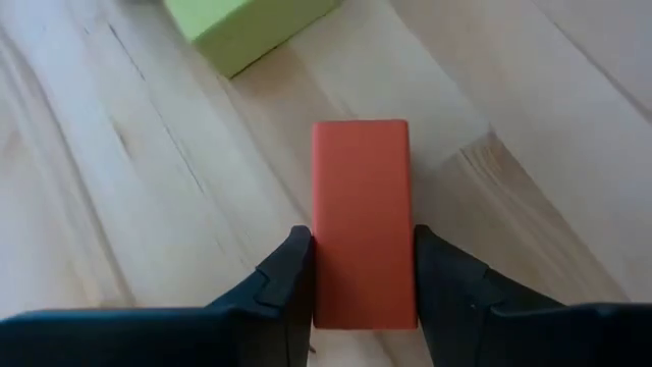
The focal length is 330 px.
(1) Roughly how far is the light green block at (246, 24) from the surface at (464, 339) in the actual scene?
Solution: 12.6 cm
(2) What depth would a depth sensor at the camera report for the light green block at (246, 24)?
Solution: 12.7 cm
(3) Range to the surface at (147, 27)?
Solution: 15.5 cm
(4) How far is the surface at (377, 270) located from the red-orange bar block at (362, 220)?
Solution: 1.4 cm
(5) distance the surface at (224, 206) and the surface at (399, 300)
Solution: 8.0 cm
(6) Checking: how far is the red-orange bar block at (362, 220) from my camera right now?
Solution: 9.2 cm
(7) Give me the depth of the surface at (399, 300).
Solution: 8.8 cm
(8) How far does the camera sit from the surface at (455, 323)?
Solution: 7.1 cm
